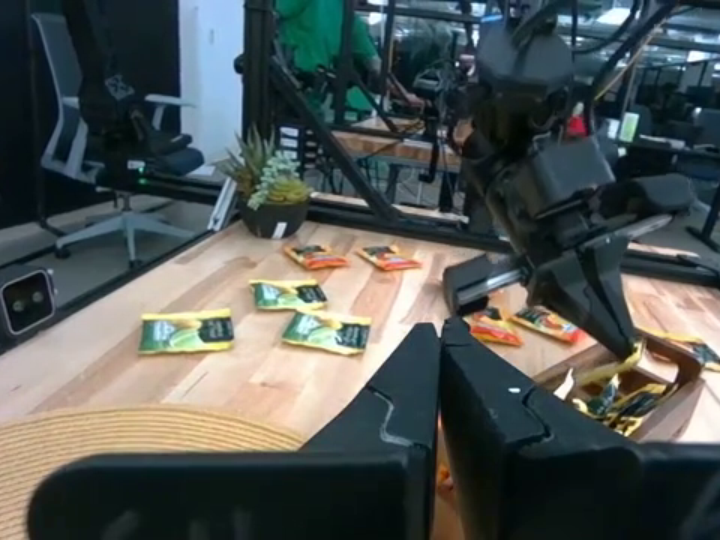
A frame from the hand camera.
### Checking: how far is the point at [137, 255] from the point at [605, 144], in cm?
About 259.1cm

### Checking: how far is the point at [632, 333] from the point at [698, 363], in cm?
About 10.2cm

### Checking: how far is the point at [74, 206] from the point at [108, 149], in cm?
About 257.7cm

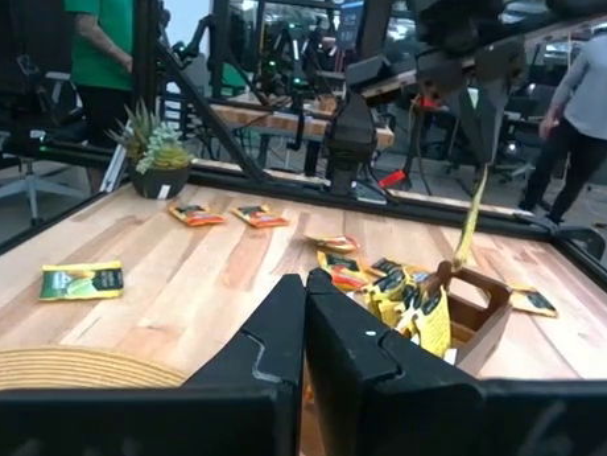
### Checking: how far is the point at [116, 329] from the point at [473, 9], in cm?
About 36.9cm

### Checking: how far is the point at [535, 315] from the point at [147, 210], in cm?
About 52.1cm

### Checking: how far is the point at [488, 243] from the point at [207, 184], in cm?
About 48.4cm

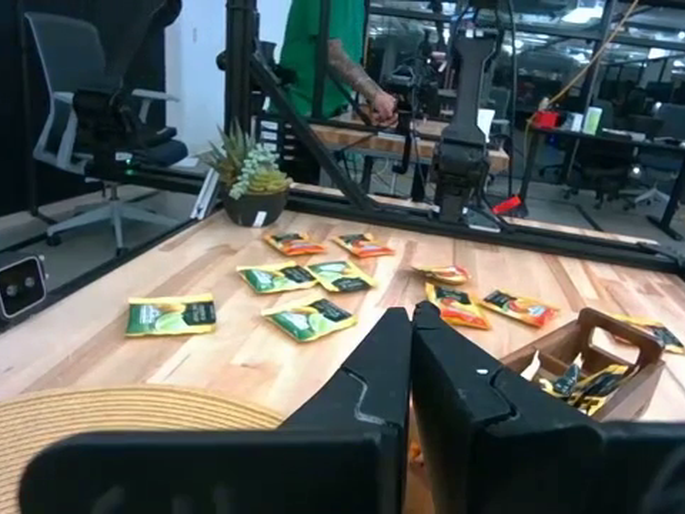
### Checking: how far is the point at [130, 363] from the point at [39, 187], in cm?
About 299.9cm

### Checking: how far is the point at [324, 216] from the point at [183, 107], in cm?
About 304.7cm

### Checking: how far is the point at [94, 409] from the point at [324, 411], in cm?
About 32.5cm

